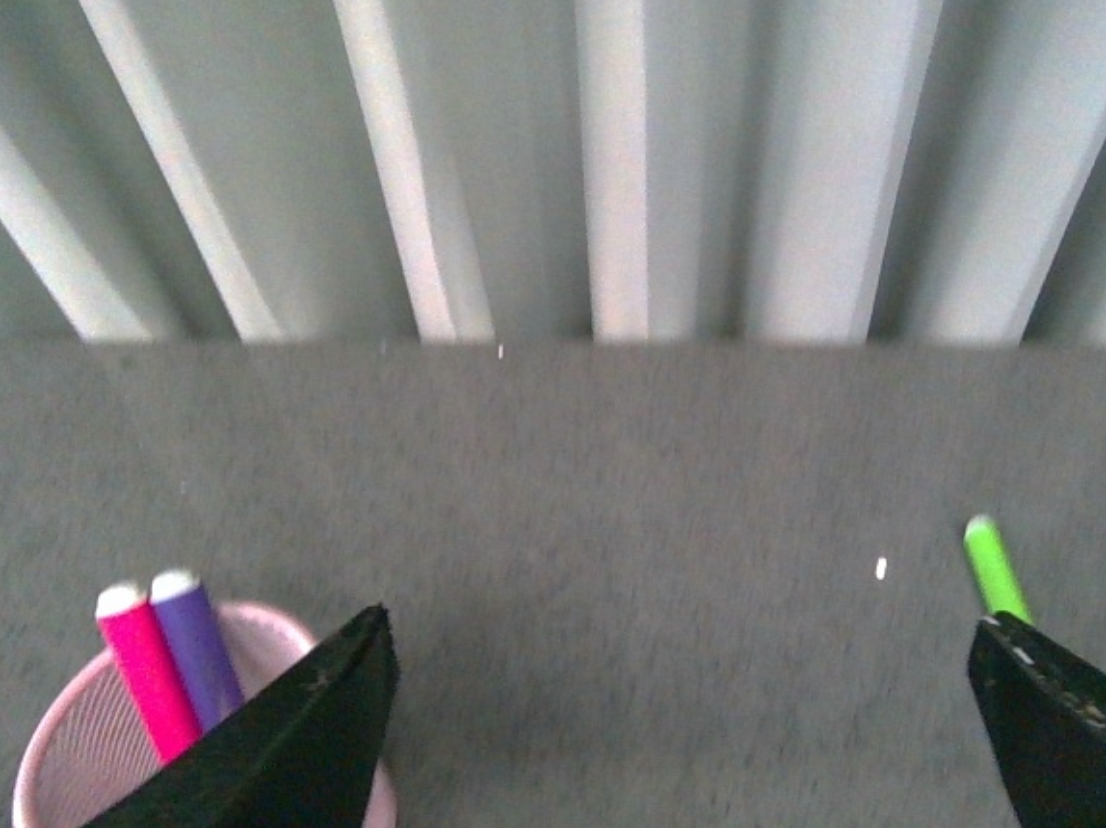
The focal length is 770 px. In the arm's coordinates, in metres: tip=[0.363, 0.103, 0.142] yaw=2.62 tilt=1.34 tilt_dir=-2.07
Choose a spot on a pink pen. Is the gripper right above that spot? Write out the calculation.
Pink pen: at (130, 628)
Going straight down, the gripper lands: below the picture
Gap right in the picture ≈ -0.161 m
Gap up in the picture ≈ 0.072 m
Picture right, in the arm's axes = (cos(yaw), sin(yaw)) = (cos(2.62), sin(2.62)) = (-0.867, 0.498)
Picture up, in the arm's axes = (-sin(yaw), cos(yaw)) = (-0.498, -0.867)
Move = gap right · picture right + gap up · picture up = -0.161 · (-0.867, 0.498) + 0.072 · (-0.498, -0.867) = (0.104, -0.143) m
Goal = tip + move = (0.363, 0.103) + (0.104, -0.143) = (0.467, -0.040) m
Distance to move = √(0.104² + (-0.143)²) = 0.177 m
Lined up (within 0.02 m)? 0.177 ≥ 0.02, so no
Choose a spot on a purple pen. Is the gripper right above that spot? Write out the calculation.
Purple pen: at (176, 595)
Going straight down, the gripper lands: below the picture
Gap right in the picture ≈ -0.151 m
Gap up in the picture ≈ 0.085 m
Picture right, in the arm's axes = (cos(yaw), sin(yaw)) = (cos(2.62), sin(2.62)) = (-0.867, 0.498)
Picture up, in the arm's axes = (-sin(yaw), cos(yaw)) = (-0.498, -0.867)
Move = gap right · picture right + gap up · picture up = -0.151 · (-0.867, 0.498) + 0.085 · (-0.498, -0.867) = (0.089, -0.149) m
Goal = tip + move = (0.363, 0.103) + (0.089, -0.149) = (0.452, -0.046) m
Distance to move = √(0.089² + (-0.149)²) = 0.174 m
Lined up (within 0.02 m)? 0.174 ≥ 0.02, so no
